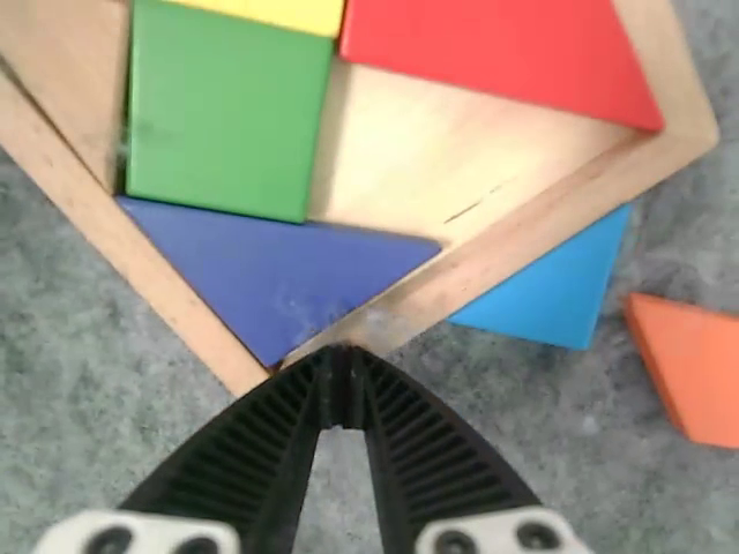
checking depth order, the green square seen at (x=221, y=110) or the spot at (x=430, y=339) nearer the camera?
green square seen at (x=221, y=110)
Please tell me the depth of the wooden tray seen at (x=508, y=245) as seen from the camera. [cm]
11.7
the red triangle seen at (x=497, y=47) further than 6 cm from cam
yes
Quick check: how far is the red triangle seen at (x=497, y=47) from the green square seen at (x=221, y=110) (cm)?
5.5
Tell me the distance from the viewpoint to the blue triangle seen at (x=278, y=266). [cm]
11.2
From where the camera sits, does the spot at (x=219, y=187) lie nearer than the spot at (x=566, y=384)?
yes
How far is the spot at (x=146, y=177) from where the picture was taken (cm)?
10.3
Where along the depth axis is the spot at (x=476, y=312), counting from the camera (cm)?
11.9
